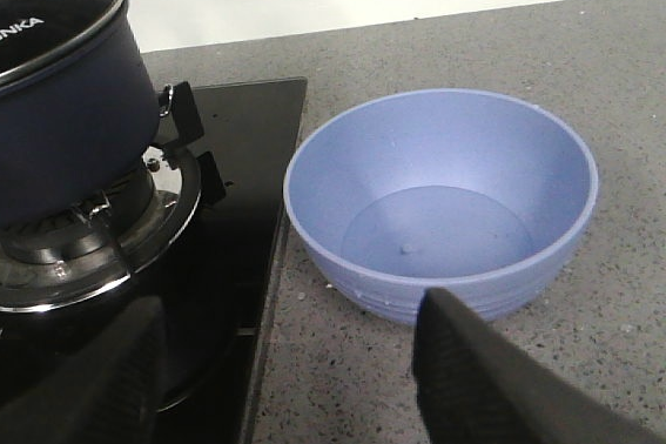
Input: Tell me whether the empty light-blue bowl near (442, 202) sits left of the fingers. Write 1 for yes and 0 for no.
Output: 0
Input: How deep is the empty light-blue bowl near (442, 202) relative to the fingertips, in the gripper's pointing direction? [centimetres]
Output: 23.4
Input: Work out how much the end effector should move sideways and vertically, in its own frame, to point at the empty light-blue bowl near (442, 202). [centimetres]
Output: 9.6 right / 7.2 down
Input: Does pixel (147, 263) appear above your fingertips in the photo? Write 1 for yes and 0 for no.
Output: 1
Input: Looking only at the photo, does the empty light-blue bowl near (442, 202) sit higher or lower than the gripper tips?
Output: higher
